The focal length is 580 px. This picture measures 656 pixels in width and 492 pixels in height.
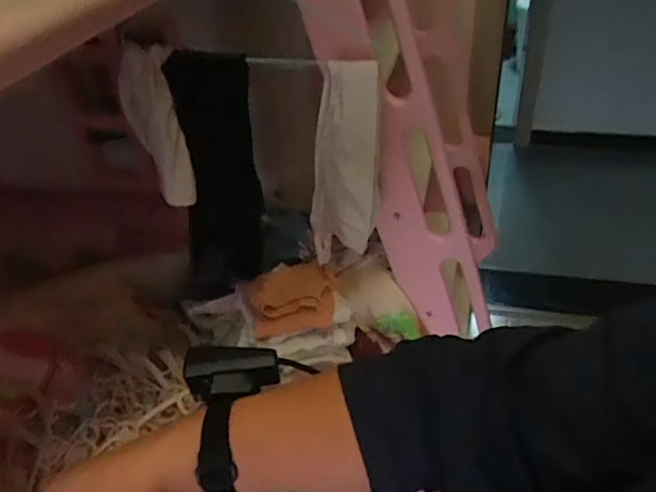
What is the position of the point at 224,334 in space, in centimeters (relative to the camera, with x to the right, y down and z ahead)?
(-23.4, 20.0, 130.2)

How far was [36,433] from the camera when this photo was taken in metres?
1.049

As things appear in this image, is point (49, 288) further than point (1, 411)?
Yes

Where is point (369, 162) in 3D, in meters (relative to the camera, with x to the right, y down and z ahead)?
(0.071, -0.143, 0.994)

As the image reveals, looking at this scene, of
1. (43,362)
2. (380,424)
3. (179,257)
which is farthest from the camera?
(179,257)

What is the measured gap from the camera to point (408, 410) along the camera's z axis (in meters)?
0.399

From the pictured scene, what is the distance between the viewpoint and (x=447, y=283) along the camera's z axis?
1.293m

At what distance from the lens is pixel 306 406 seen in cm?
41.2

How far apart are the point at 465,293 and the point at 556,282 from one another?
111.3cm

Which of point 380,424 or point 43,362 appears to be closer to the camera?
point 380,424

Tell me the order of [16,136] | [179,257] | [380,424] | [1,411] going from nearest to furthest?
1. [380,424]
2. [1,411]
3. [179,257]
4. [16,136]

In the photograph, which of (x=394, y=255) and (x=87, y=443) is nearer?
(x=87, y=443)

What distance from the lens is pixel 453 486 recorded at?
0.383 meters

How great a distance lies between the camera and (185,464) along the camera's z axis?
391 millimetres

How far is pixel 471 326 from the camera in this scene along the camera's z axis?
1380mm

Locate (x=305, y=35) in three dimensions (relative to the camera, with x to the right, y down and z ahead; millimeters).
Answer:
(-38, -356, 975)

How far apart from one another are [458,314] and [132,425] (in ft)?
2.447

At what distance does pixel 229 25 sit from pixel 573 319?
5.177 ft

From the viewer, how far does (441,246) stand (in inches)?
47.67

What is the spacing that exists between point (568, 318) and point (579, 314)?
4.1 cm

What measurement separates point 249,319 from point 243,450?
2.499 ft

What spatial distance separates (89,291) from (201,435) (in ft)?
4.020

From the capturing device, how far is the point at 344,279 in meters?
1.220
